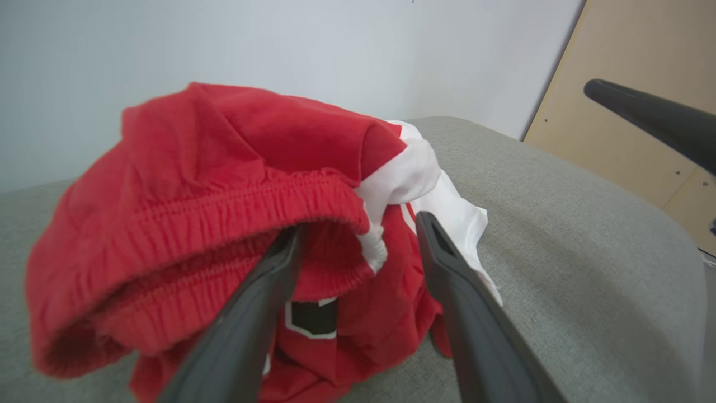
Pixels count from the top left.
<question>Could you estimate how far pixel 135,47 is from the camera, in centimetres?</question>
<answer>About 33.7 cm</answer>
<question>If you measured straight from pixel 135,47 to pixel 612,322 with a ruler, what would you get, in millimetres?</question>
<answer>About 562 mm</answer>
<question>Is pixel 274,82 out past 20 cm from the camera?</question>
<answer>Yes</answer>
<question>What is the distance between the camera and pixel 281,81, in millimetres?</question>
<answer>About 477 mm</answer>
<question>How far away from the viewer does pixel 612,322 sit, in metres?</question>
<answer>About 0.187 m</answer>
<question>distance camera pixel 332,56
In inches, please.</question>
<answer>About 20.2 in</answer>
